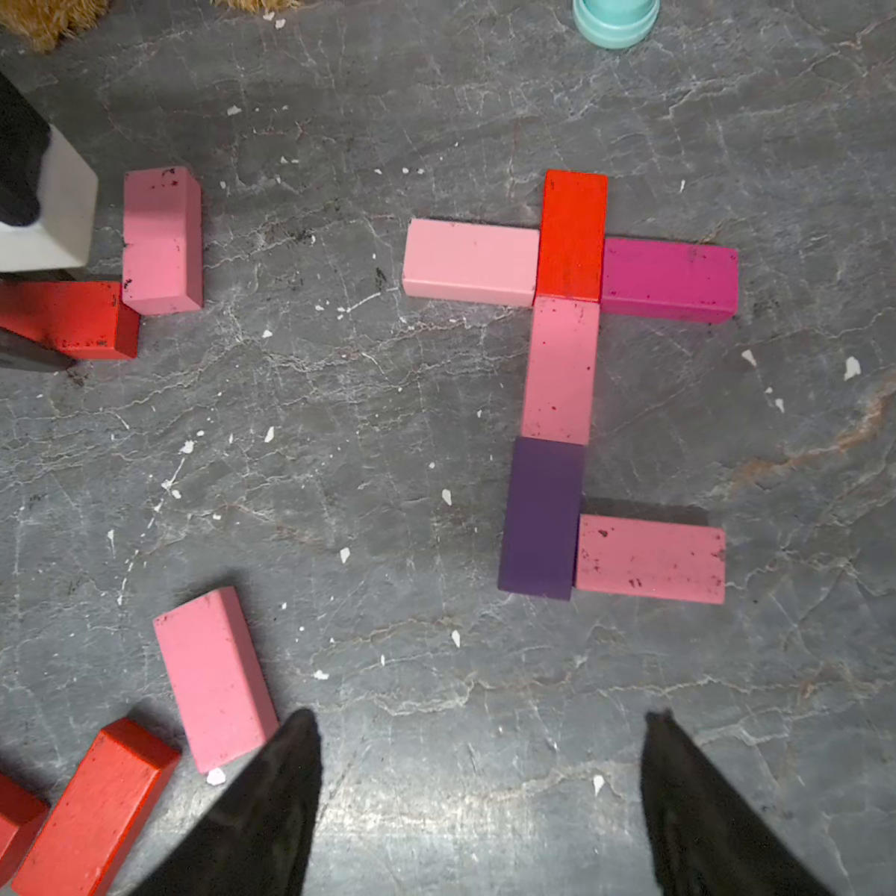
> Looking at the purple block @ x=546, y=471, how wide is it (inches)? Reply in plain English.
A grasp on the purple block @ x=546, y=471 requires a jaw opening of about 1.2 inches.
